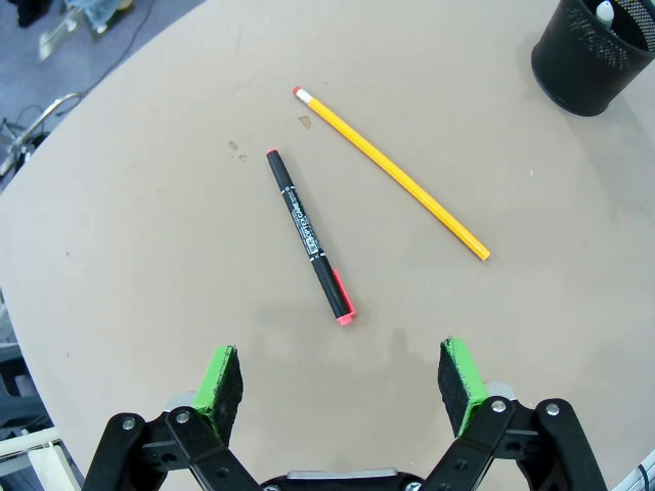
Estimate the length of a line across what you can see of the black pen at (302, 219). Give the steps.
Real size ≈ 13.2 cm
Endpoints: (271, 151), (349, 322)
Apparent size = sqrt((349 - 271)^2 + (322 - 151)^2) = 188 px
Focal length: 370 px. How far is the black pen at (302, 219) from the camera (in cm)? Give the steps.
Depth = focal length * real size / apparent size = 370 * 13.2 / 188 = 26.0 cm
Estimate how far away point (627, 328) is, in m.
0.21
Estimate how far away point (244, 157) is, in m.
0.27
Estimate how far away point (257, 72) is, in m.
0.28
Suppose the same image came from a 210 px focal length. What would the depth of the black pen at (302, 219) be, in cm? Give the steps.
Depth = focal length * real size / apparent size = 210 * 13.2 / 188 = 14.7 cm
